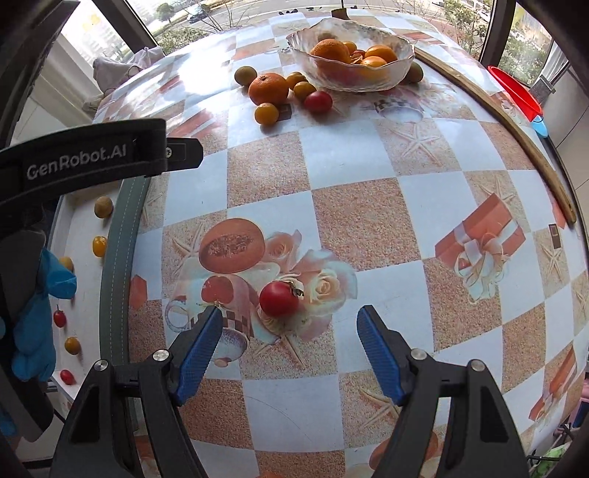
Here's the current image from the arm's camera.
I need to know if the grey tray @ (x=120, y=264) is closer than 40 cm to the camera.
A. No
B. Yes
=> B
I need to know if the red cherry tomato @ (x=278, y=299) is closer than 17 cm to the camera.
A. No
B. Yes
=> B
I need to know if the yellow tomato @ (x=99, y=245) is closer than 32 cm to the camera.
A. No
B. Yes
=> B
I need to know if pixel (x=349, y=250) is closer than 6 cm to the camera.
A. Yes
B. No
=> B
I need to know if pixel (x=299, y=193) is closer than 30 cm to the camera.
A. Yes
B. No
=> A
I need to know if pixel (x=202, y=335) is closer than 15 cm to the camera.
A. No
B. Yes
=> B
